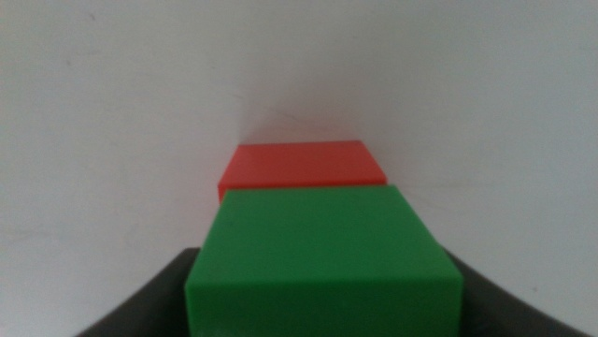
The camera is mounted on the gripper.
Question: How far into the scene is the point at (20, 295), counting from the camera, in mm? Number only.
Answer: 185

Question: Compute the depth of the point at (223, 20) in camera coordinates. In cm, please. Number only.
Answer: 15.9

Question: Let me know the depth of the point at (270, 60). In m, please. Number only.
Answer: 0.163

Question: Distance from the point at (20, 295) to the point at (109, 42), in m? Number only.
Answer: 0.117

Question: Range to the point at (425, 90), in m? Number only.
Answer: 0.167

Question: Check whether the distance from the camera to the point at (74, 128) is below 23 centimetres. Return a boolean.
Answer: true

